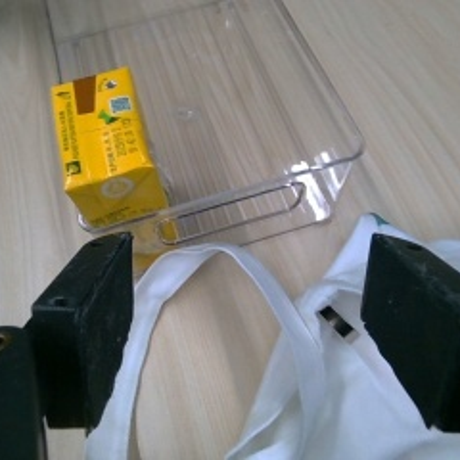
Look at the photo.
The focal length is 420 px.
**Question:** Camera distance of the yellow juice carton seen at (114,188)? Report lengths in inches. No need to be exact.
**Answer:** ~7 inches.

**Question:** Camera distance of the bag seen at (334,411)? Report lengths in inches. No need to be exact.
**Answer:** ~8 inches.

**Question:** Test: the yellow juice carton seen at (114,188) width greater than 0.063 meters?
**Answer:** No.

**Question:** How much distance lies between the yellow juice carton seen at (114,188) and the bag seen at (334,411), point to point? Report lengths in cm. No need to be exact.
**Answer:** ~15 centimeters.

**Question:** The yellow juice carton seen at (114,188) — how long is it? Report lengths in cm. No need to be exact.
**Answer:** ~7 centimeters.

